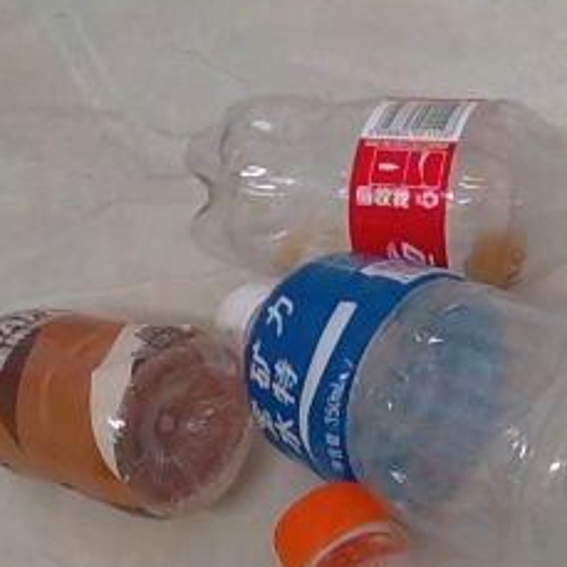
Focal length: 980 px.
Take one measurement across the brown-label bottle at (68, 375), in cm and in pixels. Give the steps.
True size: about 5.4 cm
Edge pixels: (57, 484), (75, 312)
Size in the image = sqrt((75 - 57)^2 + (484 - 312)^2) = 173 px
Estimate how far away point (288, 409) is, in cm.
26.4
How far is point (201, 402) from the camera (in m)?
0.28
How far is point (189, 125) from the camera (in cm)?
43.4
